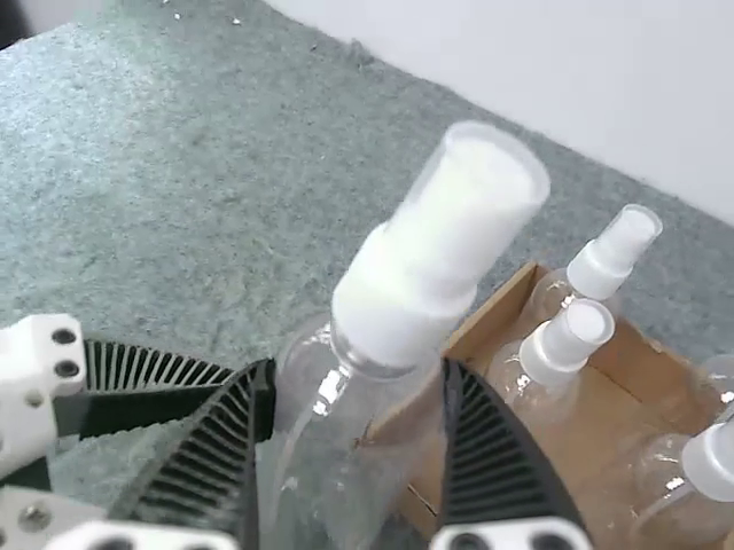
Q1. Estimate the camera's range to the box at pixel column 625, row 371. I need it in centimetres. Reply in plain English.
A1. From the viewpoint of this photo, the box at pixel column 625, row 371 is 33.2 cm away.

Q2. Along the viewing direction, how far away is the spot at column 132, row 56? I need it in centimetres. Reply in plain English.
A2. The distance between the camera and the spot at column 132, row 56 comes out to 56.4 cm.

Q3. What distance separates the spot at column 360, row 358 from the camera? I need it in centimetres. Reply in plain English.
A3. From the look of it, the spot at column 360, row 358 is 10.9 cm from the camera.

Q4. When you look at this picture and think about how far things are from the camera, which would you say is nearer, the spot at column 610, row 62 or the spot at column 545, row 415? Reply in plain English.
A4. Looking at the spot at column 610, row 62 and the spot at column 545, row 415, the camera sits closer to the spot at column 545, row 415.

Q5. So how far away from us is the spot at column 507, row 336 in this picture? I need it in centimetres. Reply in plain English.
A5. The camera depth at the spot at column 507, row 336 is 35.7 cm.

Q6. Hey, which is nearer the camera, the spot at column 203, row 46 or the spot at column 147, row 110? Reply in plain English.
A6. The nearer to the camera, of the spot at column 203, row 46 and the spot at column 147, row 110, is the spot at column 147, row 110.

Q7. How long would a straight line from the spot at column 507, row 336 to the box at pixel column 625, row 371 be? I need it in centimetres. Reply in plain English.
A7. The direct distance between the spot at column 507, row 336 and the box at pixel column 625, row 371 works out to 7.6 cm.

